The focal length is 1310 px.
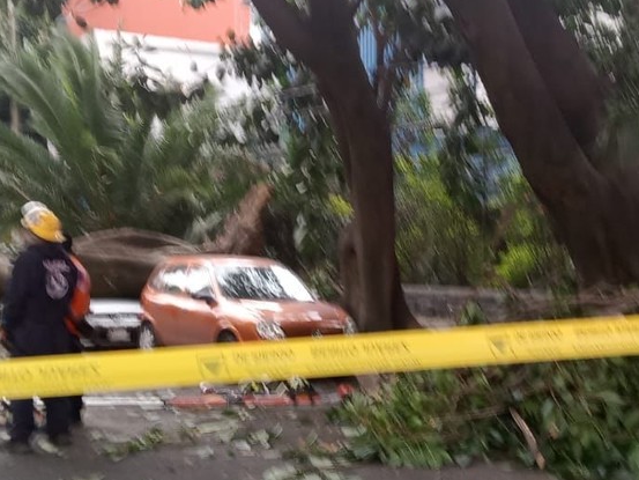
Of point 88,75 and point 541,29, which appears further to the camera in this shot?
point 88,75

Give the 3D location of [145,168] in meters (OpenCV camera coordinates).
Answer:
(-2.59, -1.07, 19.69)

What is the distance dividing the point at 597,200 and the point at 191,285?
16.3 feet

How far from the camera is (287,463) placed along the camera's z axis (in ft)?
27.1

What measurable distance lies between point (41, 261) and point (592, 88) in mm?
4560

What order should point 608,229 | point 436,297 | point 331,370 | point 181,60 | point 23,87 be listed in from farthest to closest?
1. point 181,60
2. point 23,87
3. point 436,297
4. point 608,229
5. point 331,370

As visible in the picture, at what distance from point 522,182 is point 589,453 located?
323 inches

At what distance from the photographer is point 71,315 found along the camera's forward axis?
349 inches

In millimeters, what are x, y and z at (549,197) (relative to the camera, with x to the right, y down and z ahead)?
(1762, -327, 9998)

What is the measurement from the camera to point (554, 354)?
641cm

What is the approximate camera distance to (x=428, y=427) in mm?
8335

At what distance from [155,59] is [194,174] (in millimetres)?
15680

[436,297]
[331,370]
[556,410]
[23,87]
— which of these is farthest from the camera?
[23,87]

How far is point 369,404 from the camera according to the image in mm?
8819

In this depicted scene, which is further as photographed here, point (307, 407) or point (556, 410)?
point (307, 407)

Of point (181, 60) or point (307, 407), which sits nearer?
point (307, 407)

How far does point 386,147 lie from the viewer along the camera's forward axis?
11544 millimetres

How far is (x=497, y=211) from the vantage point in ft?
53.2

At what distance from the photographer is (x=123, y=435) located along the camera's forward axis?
933 cm

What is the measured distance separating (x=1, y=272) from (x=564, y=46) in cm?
753

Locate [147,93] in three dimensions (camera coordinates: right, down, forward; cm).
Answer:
(-221, -189, 1693)

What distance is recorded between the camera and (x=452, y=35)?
1269 centimetres

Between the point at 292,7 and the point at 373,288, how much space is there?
8.76 ft
